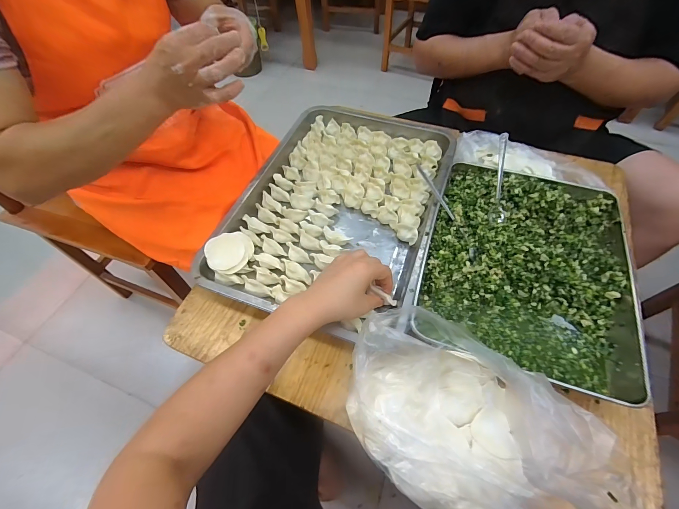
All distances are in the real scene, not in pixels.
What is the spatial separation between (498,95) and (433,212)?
1.251 feet

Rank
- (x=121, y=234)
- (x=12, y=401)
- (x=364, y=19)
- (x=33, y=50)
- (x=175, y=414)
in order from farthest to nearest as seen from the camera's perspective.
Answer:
(x=364, y=19), (x=12, y=401), (x=121, y=234), (x=33, y=50), (x=175, y=414)

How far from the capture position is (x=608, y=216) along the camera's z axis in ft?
1.661

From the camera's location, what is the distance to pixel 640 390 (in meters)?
0.359

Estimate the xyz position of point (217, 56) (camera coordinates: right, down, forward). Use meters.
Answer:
(-0.134, -0.217, 0.342)

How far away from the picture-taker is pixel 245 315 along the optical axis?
0.479m

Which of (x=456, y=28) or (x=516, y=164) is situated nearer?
(x=516, y=164)

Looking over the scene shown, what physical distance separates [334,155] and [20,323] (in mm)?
1106

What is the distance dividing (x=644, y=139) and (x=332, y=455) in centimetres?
190.2

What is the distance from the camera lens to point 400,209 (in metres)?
0.557

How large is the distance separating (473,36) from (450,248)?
506mm

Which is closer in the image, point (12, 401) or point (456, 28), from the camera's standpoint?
point (456, 28)

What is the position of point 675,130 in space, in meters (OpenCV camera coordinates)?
(1.547, -0.571, 1.436)

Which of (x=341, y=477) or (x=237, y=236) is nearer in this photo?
(x=237, y=236)

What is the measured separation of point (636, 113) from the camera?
4.569 ft

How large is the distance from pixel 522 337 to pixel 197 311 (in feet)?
1.577

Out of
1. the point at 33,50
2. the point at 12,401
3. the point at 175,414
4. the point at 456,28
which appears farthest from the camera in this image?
the point at 12,401

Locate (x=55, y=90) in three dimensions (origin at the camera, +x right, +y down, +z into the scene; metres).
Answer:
(-0.384, -0.222, 0.422)

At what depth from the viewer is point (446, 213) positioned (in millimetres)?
518

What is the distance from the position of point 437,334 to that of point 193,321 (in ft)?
1.165

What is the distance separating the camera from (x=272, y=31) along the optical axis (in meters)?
2.020

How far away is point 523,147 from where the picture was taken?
2.082 ft

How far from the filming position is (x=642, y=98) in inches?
25.50
